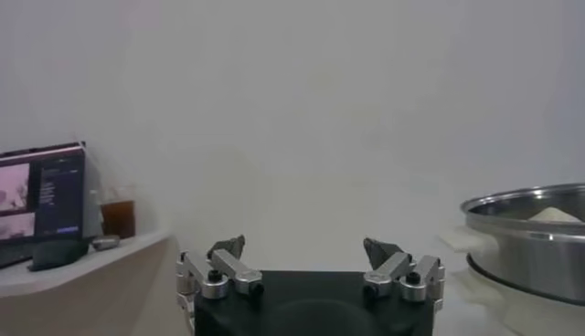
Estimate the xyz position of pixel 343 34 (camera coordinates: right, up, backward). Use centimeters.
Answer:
(11.6, 31.8, -70.6)

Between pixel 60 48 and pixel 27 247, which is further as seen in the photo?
pixel 60 48

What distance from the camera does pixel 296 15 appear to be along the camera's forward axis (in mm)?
715

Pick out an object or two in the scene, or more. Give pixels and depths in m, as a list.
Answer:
- cup [117,217]: 0.695 m
- steamer wall [530,240]: 0.294 m

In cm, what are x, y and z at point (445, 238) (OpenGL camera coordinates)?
(18.8, -8.6, -37.1)

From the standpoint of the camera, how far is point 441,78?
26.99 inches

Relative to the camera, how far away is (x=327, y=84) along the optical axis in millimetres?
712

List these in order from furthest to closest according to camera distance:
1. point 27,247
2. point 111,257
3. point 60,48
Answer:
point 60,48 > point 27,247 > point 111,257

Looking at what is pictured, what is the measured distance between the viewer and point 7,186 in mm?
766

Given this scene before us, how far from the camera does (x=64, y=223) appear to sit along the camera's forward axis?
732 mm

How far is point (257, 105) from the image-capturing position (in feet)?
2.394

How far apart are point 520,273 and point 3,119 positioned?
1.150 metres

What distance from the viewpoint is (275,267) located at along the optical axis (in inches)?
28.98

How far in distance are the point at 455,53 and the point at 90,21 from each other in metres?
0.904

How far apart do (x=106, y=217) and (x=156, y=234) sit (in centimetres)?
11.6

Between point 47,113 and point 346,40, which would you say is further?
point 47,113

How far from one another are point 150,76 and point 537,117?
916 mm

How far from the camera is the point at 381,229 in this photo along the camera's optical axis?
2.319ft
